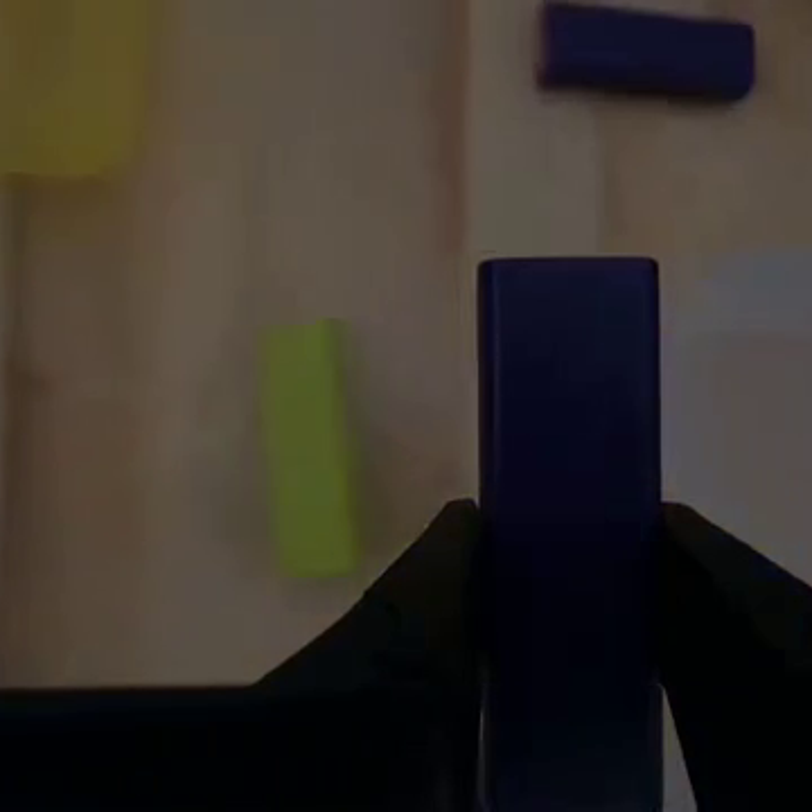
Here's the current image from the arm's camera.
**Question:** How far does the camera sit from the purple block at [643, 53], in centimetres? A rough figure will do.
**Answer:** Looks like 25 centimetres.

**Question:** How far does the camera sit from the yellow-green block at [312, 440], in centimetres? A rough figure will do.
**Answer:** Looks like 22 centimetres.

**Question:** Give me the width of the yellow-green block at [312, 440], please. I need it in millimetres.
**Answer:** Looks like 25 millimetres.

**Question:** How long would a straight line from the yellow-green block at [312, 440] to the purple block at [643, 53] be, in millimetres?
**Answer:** Approximately 173 millimetres.

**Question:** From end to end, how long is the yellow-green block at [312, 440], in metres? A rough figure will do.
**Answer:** I'd guess 0.08 metres.

